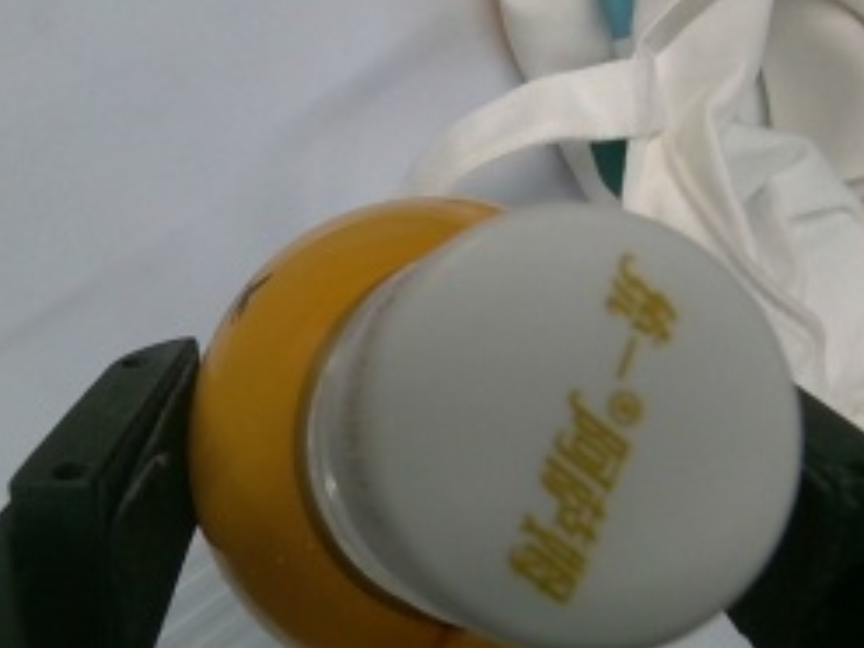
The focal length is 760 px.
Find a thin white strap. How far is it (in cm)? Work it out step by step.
Location: (585, 106)
Edge pixels: (426, 155), (654, 88)
Apparent size = √((654 - 426)² + (155 - 88)²) = 238 px
Real size ≈ 7.8 cm
Distance = focal length × real size / apparent size = 760 × 7.8 / 238 = 24.9 cm
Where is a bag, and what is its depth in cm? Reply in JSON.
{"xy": [837, 78], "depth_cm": 30.9}
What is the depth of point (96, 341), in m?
0.28
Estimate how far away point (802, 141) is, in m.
0.28
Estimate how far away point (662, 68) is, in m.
0.26
